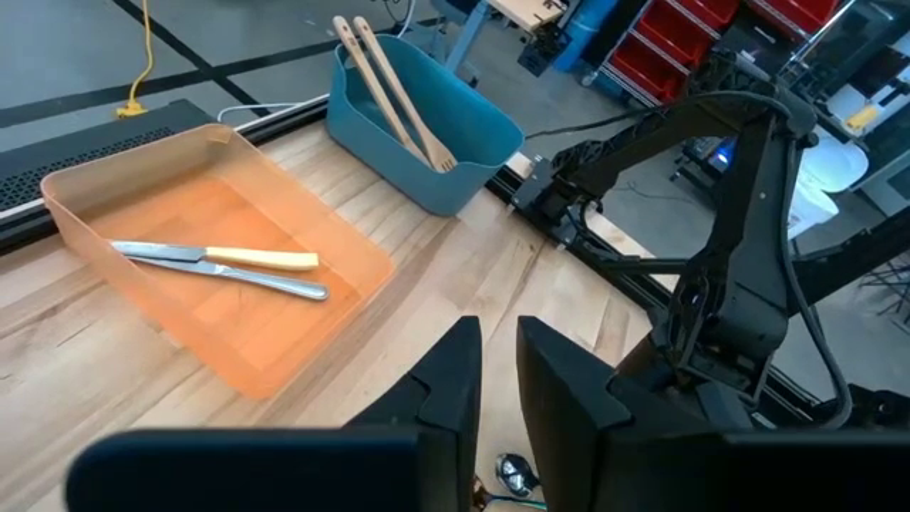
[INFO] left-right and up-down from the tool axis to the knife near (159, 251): left by 29.4 centimeters, down by 8.4 centimeters
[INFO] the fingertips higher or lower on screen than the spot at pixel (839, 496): higher
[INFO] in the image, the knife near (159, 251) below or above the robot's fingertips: above
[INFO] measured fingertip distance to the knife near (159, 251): 43.6 centimeters
